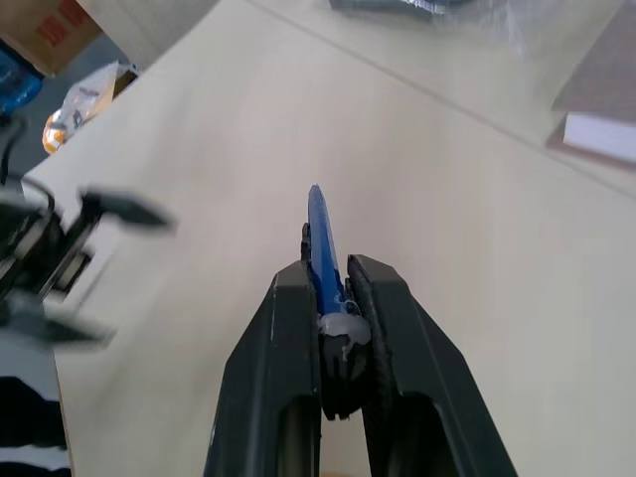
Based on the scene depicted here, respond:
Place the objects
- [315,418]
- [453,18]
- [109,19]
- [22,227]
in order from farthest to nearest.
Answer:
[109,19]
[453,18]
[22,227]
[315,418]

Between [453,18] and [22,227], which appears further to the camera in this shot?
[453,18]

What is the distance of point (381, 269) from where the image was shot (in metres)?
0.084

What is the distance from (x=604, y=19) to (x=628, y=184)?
5.49 inches

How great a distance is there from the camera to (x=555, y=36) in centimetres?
29.4

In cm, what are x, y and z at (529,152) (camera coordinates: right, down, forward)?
(14.9, -5.9, 26.6)

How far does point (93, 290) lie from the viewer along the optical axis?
1.263ft

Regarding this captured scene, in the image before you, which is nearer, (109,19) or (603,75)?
(603,75)

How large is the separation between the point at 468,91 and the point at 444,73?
0.032m

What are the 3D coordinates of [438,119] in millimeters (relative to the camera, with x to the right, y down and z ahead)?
(100, -94, 311)

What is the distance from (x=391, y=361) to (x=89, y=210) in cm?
25.5

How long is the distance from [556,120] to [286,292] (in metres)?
0.276

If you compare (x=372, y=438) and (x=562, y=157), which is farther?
(x=562, y=157)

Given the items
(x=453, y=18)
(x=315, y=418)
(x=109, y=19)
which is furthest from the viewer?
(x=109, y=19)

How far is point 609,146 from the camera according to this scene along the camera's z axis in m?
0.242

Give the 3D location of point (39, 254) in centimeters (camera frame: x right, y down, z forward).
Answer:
(-16.3, 1.0, 23.1)

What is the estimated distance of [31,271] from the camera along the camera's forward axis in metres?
0.225

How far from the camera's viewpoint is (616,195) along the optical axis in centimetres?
23.1

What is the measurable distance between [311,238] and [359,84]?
1.005 ft

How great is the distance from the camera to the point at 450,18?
35.1 cm

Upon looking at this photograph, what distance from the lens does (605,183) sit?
0.775 ft

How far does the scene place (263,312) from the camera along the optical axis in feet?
0.232

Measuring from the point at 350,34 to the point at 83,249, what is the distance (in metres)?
0.330
